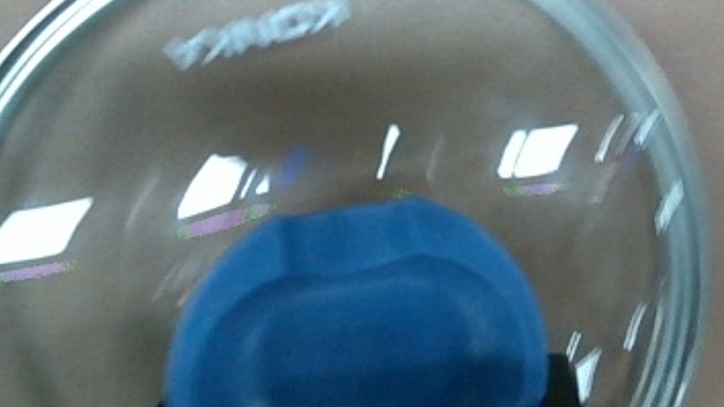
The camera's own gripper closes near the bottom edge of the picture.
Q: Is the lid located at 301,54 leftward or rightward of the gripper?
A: Left.
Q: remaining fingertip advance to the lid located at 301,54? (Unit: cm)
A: 1.9 cm.
